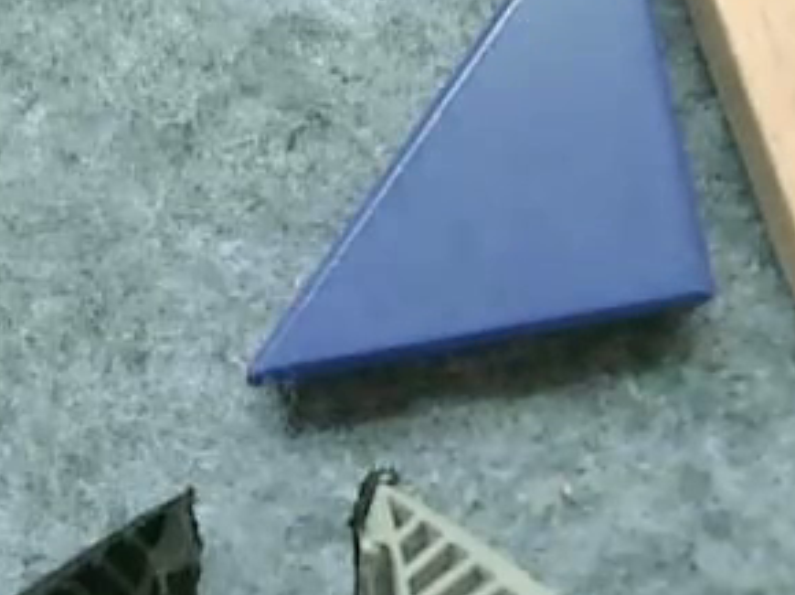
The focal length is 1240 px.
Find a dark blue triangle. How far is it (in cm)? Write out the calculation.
Location: (519, 185)
Endpoints: (425, 116), (691, 303)
Span in pixels = √((691 - 425)² + (303 - 116)²) = 325 px
Actual span ≈ 3.3 cm
Depth = focal length · actual span / span in pixels = 1240 · 3.3 / 325 = 12.6 cm
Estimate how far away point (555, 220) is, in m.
0.12
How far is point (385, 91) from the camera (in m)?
0.14
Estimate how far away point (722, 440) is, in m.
0.13
